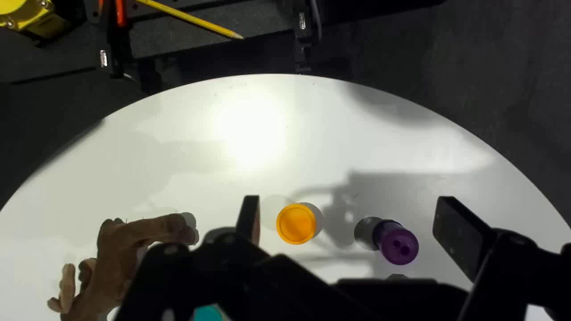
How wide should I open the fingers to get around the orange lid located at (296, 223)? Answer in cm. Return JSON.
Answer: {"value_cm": 4.8}
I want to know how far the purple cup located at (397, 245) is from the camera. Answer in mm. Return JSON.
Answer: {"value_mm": 402}
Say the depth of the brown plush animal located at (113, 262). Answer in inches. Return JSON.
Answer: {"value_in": 16.7}
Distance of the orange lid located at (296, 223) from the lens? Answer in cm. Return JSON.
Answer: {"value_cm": 40.1}
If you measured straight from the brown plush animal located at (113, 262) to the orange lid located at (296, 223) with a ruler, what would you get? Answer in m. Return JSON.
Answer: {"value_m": 0.244}
